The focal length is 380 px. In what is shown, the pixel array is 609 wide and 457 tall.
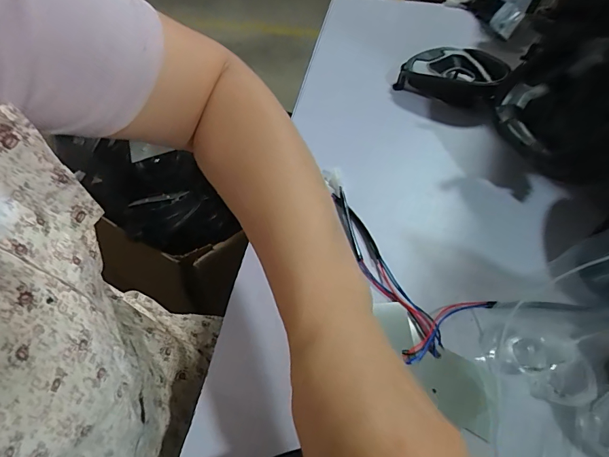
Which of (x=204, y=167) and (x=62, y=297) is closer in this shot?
(x=62, y=297)

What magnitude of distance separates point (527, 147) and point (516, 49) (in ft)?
1.35

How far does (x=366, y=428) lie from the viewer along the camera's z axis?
0.503 ft

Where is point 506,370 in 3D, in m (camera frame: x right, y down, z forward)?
(0.154, 0.109, 0.290)

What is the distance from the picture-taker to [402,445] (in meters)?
0.15

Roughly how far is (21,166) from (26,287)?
0.180 feet

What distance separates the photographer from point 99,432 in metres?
0.20

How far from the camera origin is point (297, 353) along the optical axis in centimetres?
19.8

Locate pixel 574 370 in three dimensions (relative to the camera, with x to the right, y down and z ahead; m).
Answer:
(0.197, 0.104, 0.277)

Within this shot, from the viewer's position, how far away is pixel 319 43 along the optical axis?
1.16 metres

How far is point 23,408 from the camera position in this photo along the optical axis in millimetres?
157

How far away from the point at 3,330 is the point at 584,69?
0.50 m

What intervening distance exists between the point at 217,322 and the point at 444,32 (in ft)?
2.89

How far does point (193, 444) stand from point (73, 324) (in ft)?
0.41

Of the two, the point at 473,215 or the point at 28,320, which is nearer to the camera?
the point at 28,320

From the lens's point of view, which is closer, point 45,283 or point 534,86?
point 45,283

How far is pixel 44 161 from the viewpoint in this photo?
0.578 ft

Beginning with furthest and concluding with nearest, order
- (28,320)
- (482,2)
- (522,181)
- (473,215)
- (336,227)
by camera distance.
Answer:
(482,2) > (522,181) > (473,215) > (336,227) > (28,320)

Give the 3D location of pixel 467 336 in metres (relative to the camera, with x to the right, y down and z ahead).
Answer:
(0.131, 0.088, 0.307)

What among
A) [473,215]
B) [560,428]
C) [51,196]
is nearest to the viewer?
[51,196]

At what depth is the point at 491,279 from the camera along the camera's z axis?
0.35m

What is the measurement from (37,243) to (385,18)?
0.98m

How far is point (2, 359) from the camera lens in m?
0.15
